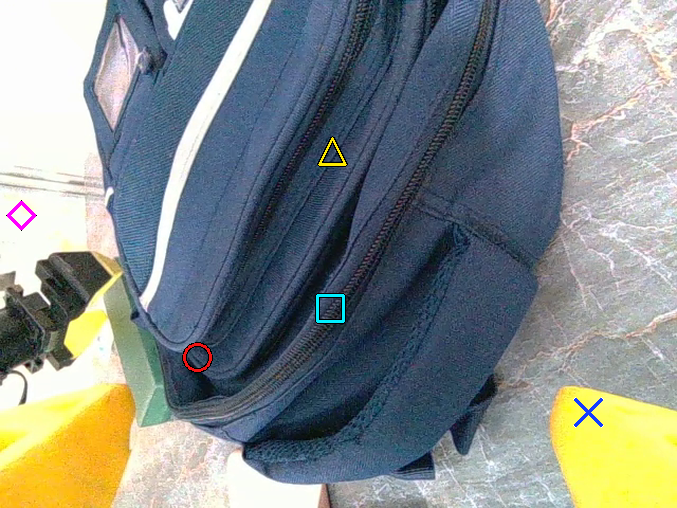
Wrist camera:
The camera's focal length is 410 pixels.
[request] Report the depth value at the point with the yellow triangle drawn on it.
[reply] 15.7 cm
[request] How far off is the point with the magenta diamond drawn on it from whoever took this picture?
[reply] 72.4 cm
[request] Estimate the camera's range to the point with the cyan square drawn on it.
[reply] 13.8 cm
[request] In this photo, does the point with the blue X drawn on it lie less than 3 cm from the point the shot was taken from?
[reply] nope
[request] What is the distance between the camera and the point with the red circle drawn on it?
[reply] 24.7 cm
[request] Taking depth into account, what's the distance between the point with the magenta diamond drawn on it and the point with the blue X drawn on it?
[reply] 89.6 cm
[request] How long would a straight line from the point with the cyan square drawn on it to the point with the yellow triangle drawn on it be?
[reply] 6.0 cm
